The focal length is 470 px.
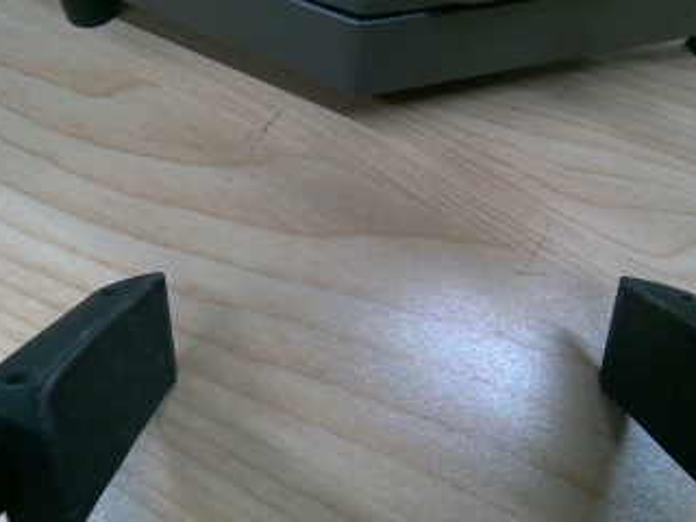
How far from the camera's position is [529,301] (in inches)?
5.39

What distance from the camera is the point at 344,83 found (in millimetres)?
148

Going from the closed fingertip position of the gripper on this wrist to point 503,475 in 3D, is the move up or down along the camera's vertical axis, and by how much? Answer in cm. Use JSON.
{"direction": "down", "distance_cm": 4.6}

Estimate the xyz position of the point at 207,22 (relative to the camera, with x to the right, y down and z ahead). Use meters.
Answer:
(-0.048, -0.081, 0.160)

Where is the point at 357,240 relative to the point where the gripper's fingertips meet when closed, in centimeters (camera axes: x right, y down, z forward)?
(-0.5, -1.3, 3.2)

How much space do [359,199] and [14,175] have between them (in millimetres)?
112

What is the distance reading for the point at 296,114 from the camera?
168 mm

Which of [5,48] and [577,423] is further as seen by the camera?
[5,48]

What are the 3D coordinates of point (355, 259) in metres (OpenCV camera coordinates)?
(0.002, 0.000, 0.141)

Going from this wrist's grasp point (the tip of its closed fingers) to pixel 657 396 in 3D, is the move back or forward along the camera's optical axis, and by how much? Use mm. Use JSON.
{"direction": "back", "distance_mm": 29}

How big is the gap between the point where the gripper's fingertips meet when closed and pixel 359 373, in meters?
0.027

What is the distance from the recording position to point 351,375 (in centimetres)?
12.4

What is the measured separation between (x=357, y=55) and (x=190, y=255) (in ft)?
0.252

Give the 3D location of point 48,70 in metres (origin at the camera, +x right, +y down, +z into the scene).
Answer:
(-0.111, -0.071, 0.174)

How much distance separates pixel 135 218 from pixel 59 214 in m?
0.024

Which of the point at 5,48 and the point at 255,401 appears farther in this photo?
the point at 5,48

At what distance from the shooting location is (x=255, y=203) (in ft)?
0.489

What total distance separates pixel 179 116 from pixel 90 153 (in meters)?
0.032

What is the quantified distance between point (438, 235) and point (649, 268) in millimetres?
64

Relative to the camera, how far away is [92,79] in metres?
0.172

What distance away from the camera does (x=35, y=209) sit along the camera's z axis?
0.474 feet

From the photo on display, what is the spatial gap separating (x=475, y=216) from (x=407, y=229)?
2.3cm

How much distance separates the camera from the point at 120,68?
17.5 cm

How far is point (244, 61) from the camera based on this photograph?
18.0 cm
